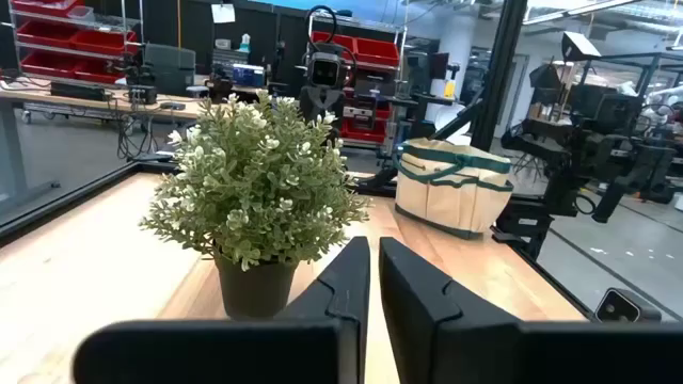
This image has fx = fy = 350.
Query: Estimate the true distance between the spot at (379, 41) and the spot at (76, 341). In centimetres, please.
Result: 437.7 centimetres.
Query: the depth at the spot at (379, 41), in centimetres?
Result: 414.2 centimetres.
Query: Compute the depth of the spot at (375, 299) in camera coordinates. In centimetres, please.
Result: 41.3 centimetres.
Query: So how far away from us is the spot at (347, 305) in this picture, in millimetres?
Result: 64 millimetres.
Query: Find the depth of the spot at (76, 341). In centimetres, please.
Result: 29.6 centimetres.
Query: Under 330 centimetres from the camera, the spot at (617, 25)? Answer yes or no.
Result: No.
